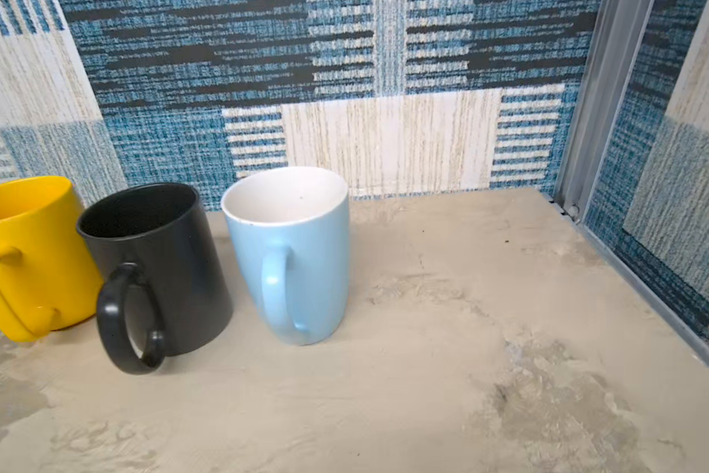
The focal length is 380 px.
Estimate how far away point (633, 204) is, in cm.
39.2
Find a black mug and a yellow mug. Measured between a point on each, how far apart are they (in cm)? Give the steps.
Black mug: pixel (163, 297), depth ≈ 25.8 cm
Yellow mug: pixel (35, 281), depth ≈ 28.1 cm
Gap across the image ≈ 10.6 cm
Depth gap = 28.1 - 25.8 = 2.3 cm
Straight-line distance = √(gap across the image² + depth gap²) = √(10.6² + 2.3²) = 10.8 cm
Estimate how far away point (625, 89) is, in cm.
39.3
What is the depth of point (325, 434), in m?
0.233
